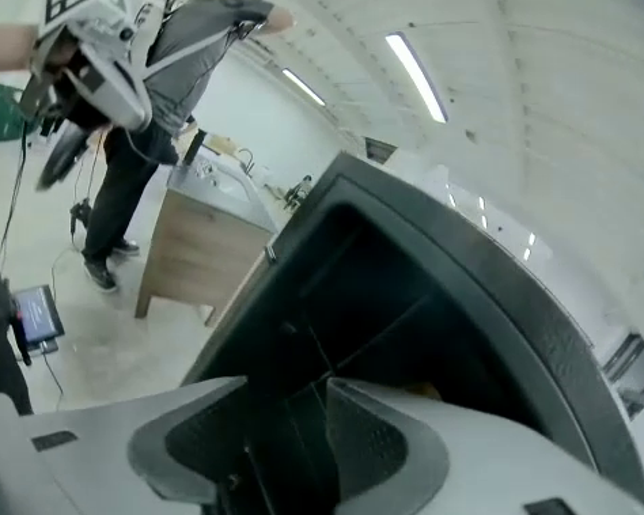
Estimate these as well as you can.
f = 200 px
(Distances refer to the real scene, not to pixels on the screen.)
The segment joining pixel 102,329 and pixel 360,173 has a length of 124 cm.
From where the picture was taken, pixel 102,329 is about 62 cm away.
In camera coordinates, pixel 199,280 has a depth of 91 cm.
